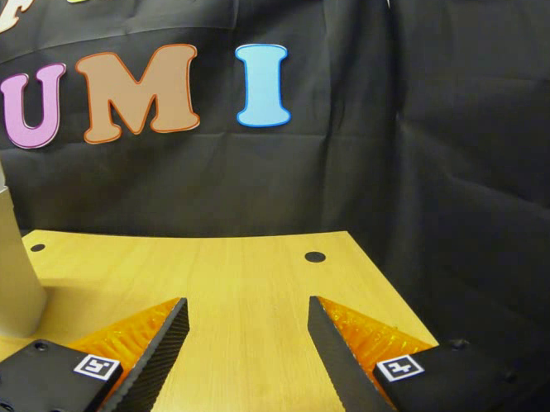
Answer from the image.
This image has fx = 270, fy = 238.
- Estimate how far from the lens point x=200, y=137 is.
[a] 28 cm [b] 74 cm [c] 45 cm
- [b] 74 cm
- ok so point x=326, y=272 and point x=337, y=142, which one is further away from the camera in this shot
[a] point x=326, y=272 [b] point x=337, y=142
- [b] point x=337, y=142
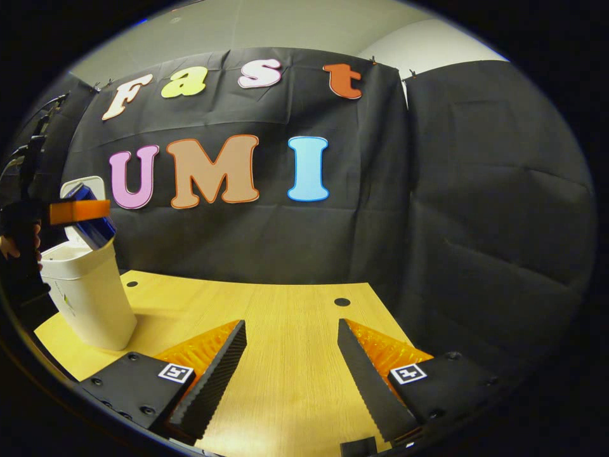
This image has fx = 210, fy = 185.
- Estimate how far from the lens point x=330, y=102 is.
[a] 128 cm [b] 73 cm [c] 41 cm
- [b] 73 cm
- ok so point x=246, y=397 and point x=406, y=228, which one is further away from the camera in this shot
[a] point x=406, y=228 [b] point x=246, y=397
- [a] point x=406, y=228
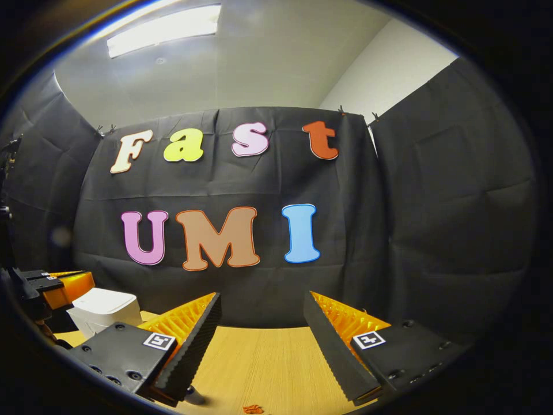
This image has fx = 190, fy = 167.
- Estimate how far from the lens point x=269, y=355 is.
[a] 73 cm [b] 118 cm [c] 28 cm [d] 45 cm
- [d] 45 cm
